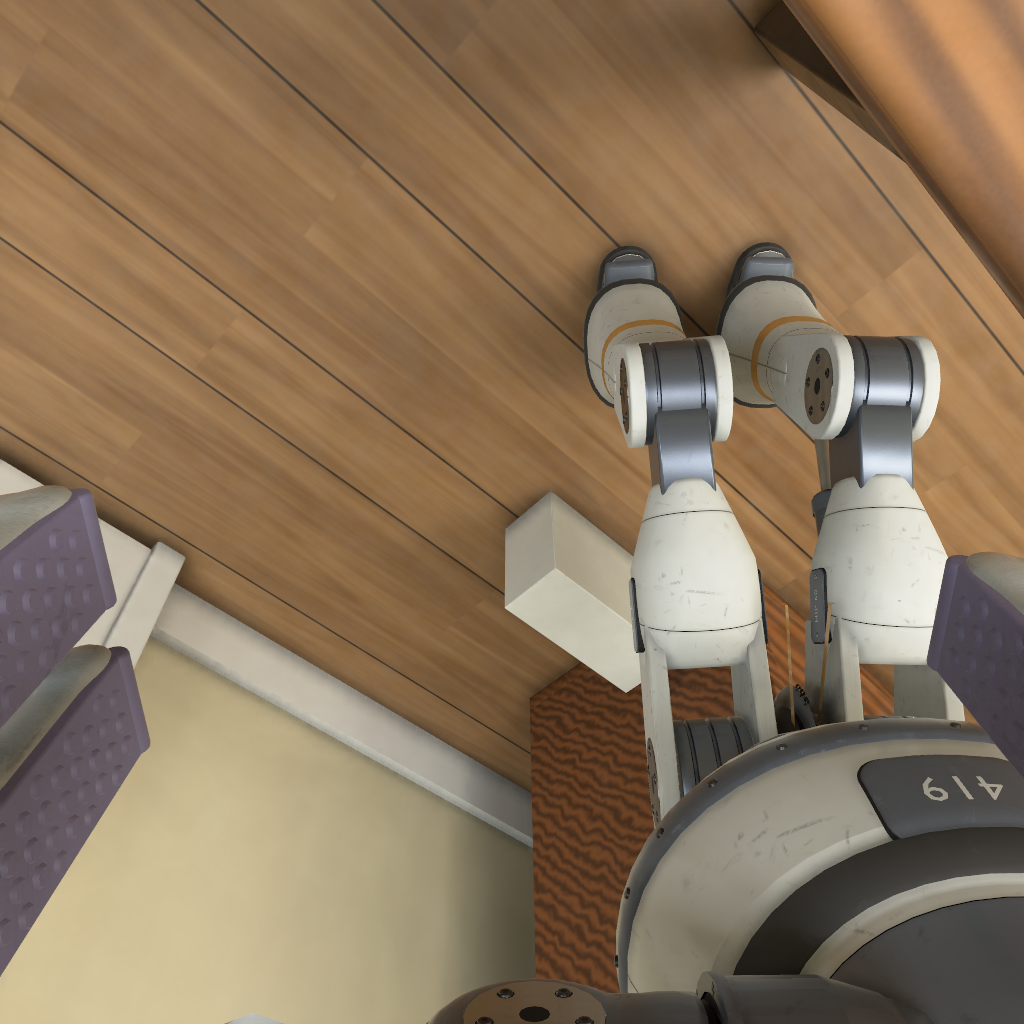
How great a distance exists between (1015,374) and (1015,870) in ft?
3.22

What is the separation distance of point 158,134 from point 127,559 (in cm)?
60.6

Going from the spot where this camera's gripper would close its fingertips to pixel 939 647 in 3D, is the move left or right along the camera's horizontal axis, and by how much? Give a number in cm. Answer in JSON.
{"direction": "right", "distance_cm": 6.1}

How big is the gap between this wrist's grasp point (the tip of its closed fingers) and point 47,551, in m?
0.07

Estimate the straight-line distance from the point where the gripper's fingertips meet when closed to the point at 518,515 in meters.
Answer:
1.21

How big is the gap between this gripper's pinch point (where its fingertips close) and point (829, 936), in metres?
0.37

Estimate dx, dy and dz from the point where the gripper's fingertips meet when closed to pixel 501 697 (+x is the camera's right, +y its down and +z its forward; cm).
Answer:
(-2.1, 31.8, 145.6)

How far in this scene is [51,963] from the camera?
3.251 ft

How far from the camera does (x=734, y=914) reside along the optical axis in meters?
0.45

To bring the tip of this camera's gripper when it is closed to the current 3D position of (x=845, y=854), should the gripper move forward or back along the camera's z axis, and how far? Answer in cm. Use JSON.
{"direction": "forward", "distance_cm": 29.9}

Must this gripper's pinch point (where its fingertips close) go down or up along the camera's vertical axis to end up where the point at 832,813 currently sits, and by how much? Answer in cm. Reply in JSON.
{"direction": "down", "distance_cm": 13.9}

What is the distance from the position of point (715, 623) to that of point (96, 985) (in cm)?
84.4

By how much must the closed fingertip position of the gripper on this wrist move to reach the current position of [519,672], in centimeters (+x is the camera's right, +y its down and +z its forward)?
(1.1, 26.6, 141.8)

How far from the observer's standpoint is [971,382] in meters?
1.21

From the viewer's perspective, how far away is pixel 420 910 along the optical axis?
4.623ft

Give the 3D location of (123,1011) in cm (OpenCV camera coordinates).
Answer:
(-44.6, 57.4, 101.4)

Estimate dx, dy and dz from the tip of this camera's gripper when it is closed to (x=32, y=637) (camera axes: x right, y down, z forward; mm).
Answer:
(-61, 0, -23)

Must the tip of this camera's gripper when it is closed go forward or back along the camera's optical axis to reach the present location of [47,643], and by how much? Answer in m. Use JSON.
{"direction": "back", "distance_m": 0.019}

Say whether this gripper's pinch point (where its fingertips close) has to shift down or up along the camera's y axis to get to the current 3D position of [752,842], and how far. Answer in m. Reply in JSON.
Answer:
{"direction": "down", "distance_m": 0.158}

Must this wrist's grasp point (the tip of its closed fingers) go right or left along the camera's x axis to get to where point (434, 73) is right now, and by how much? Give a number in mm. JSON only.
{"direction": "left", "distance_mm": 88}
